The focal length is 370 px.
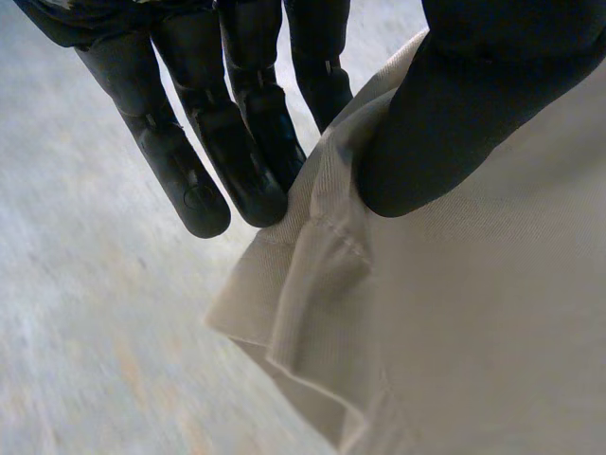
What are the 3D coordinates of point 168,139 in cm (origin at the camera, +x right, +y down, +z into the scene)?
(-4.6, -3.1, 12.5)

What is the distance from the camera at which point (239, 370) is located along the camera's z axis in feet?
1.746

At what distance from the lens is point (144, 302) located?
58.2 centimetres

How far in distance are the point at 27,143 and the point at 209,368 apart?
0.588m

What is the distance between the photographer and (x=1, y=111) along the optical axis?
2.525 feet

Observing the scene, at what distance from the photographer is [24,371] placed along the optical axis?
0.533m

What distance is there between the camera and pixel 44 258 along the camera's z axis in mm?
619

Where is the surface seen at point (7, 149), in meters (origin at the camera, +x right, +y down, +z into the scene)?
(-0.586, -0.161, 0.727)

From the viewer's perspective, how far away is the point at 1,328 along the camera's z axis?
0.563 m

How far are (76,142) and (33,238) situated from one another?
8.36 inches

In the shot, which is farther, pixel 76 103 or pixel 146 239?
pixel 76 103

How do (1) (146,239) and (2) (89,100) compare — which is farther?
(2) (89,100)

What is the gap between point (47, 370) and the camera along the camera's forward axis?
21.00 inches

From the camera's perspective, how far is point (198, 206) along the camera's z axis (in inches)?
4.91

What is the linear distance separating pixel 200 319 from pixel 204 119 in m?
0.490

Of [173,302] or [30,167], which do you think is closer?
[173,302]

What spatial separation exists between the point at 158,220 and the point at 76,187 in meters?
0.182
